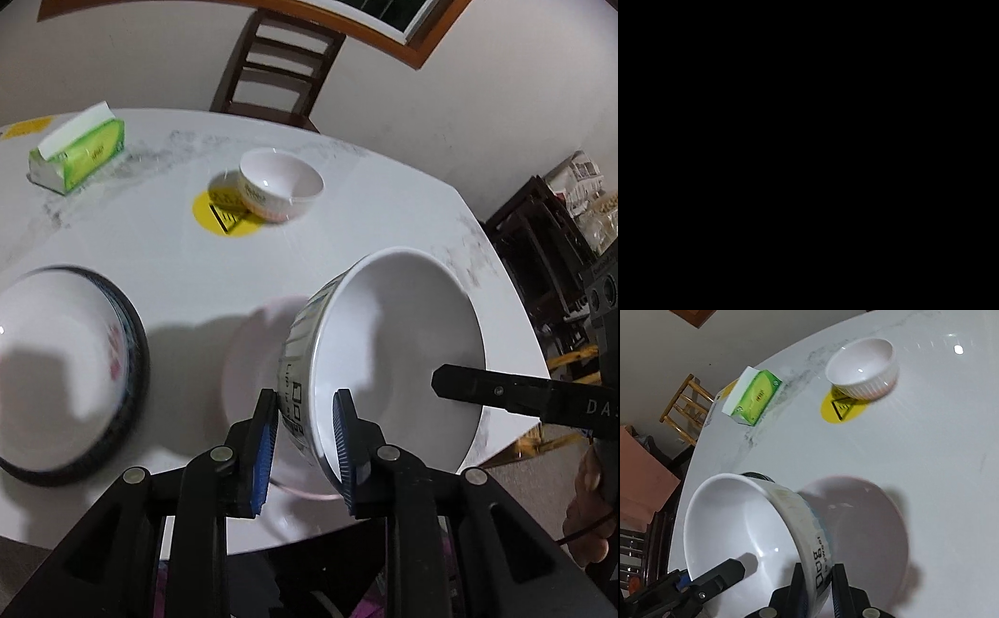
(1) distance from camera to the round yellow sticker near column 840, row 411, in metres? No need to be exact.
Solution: 0.37 m
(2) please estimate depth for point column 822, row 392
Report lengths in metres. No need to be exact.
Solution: 0.43 m
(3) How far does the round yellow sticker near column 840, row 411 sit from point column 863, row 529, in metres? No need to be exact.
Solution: 0.20 m
